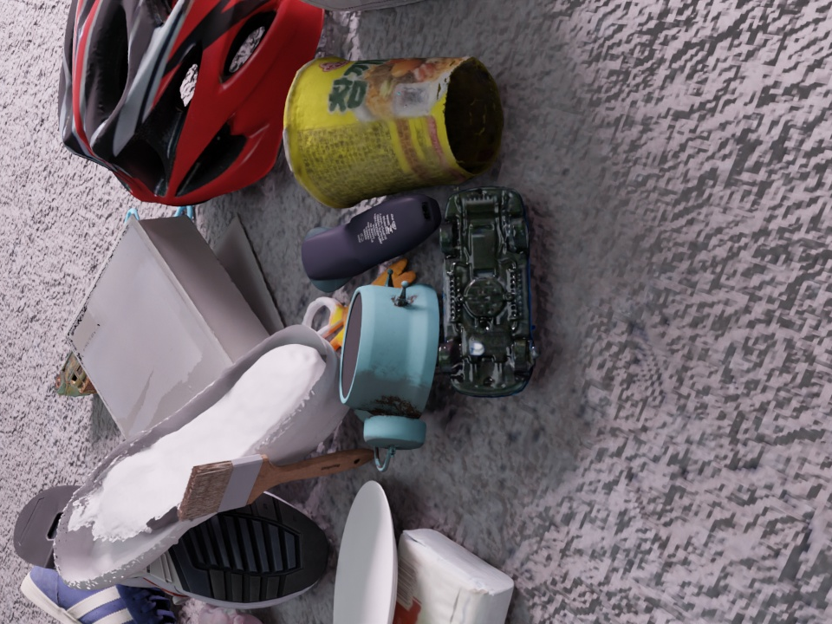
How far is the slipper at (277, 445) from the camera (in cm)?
55.4
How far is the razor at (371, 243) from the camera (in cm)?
51.6
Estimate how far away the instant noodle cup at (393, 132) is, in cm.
49.0
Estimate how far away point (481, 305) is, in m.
0.43
